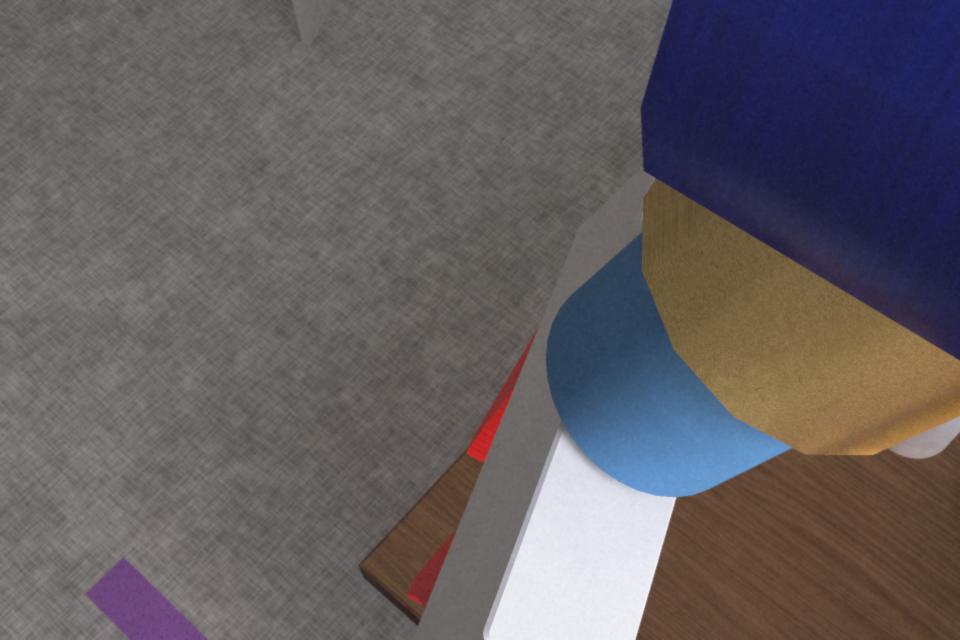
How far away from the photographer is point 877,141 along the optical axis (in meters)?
0.141

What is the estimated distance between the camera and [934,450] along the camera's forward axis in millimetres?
699

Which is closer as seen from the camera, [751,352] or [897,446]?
[751,352]

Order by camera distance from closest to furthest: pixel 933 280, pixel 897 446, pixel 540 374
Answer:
pixel 933 280 → pixel 540 374 → pixel 897 446

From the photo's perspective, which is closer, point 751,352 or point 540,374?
point 751,352

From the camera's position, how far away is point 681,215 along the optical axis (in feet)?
0.647

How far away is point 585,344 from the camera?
238 millimetres

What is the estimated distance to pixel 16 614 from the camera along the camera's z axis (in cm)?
153.5

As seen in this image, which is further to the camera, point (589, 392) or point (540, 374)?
point (540, 374)

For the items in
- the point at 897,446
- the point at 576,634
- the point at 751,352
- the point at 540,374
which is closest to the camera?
the point at 751,352

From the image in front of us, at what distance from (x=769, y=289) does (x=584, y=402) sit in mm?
69

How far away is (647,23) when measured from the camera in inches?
79.13

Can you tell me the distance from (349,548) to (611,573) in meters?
1.367

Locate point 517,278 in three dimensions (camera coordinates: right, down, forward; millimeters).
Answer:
(58, -64, 1767)

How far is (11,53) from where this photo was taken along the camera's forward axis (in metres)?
2.008

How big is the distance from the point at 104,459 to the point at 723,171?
159.9cm

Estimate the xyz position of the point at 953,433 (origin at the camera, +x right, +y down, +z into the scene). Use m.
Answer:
(0.280, 0.067, 0.678)

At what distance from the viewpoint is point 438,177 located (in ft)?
6.108

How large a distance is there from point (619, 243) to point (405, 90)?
1710 mm

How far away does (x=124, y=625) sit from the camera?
451mm

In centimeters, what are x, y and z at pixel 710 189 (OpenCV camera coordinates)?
(3.4, -1.9, 17.0)

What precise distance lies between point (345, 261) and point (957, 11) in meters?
1.680

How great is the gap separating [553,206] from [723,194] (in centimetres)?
167.2
